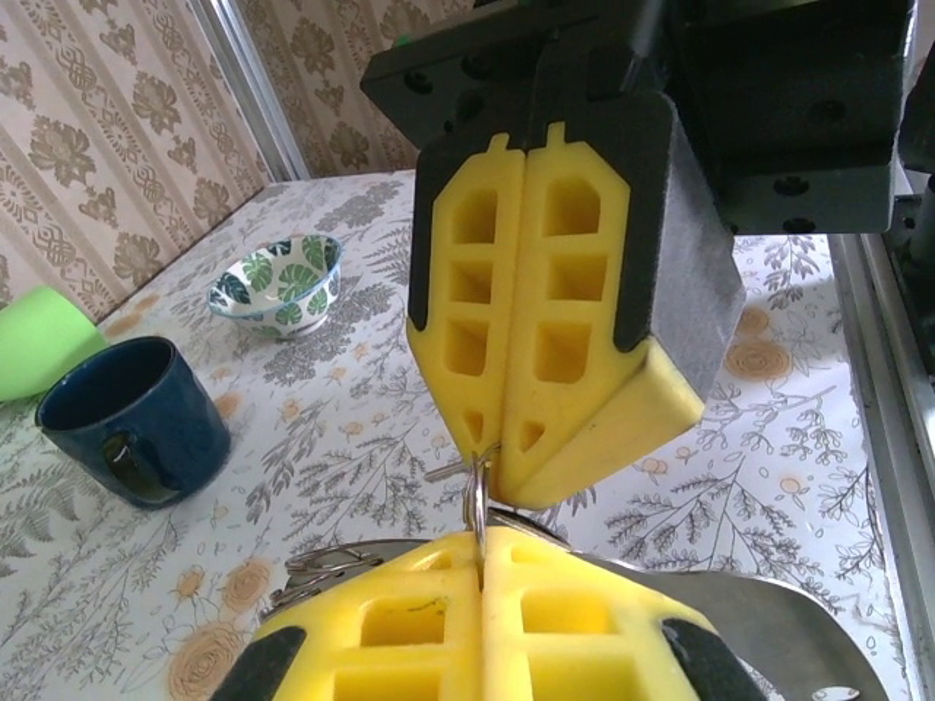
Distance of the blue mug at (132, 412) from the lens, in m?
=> 0.330 m or so.
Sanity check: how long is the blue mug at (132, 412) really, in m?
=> It comes to about 0.115 m.
